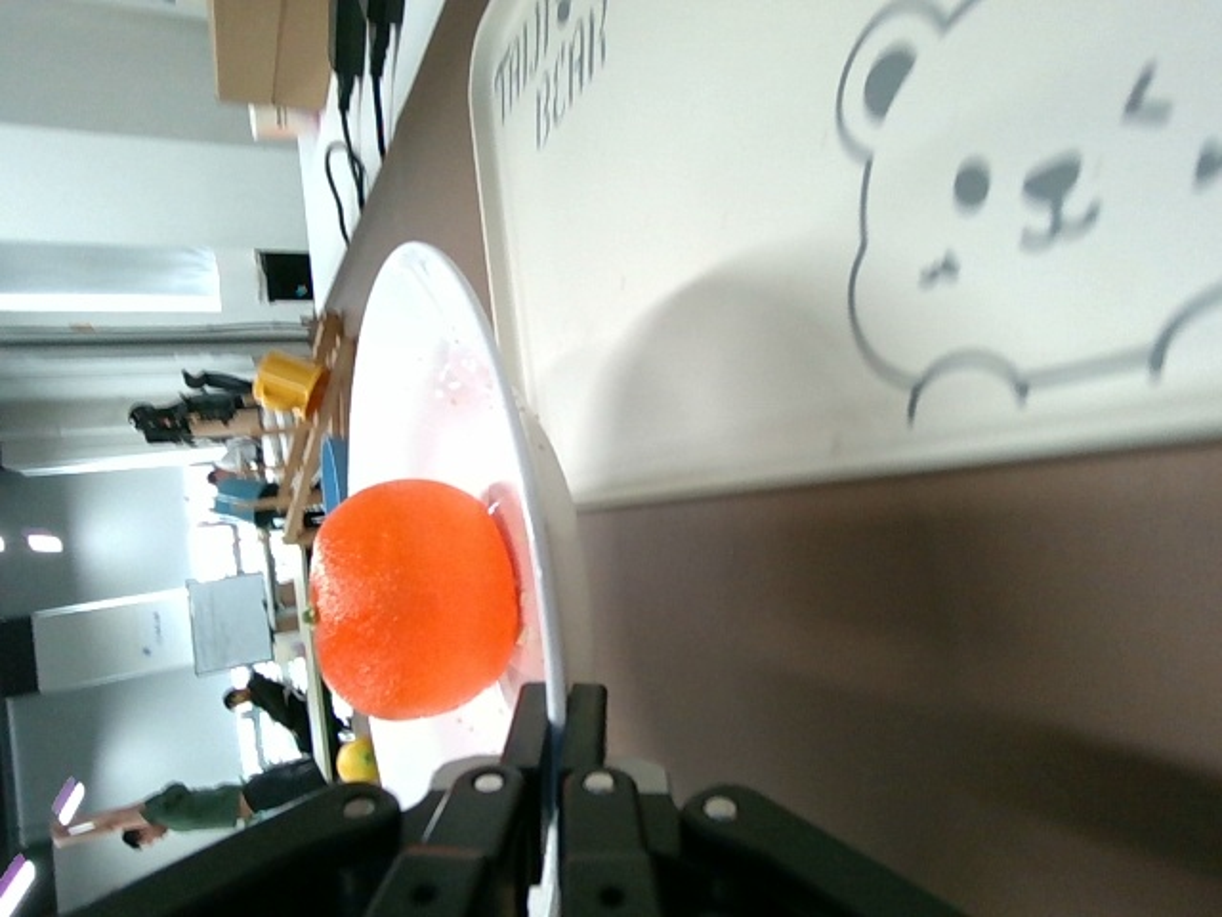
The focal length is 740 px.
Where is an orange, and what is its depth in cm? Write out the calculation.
Pixel: (413, 591)
Opposite edges: (402, 480), (426, 715)
Size in the image = sqrt((426 - 402)**2 + (715 - 480)**2) = 236 px
Real size ~ 6.8 cm
Depth = focal length * real size / size in the image = 740 * 6.8 / 236 = 21.3 cm
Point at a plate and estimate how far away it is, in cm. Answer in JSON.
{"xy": [440, 415], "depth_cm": 25.3}
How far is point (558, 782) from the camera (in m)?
0.13
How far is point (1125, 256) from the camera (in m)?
0.14
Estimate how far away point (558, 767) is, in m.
0.14
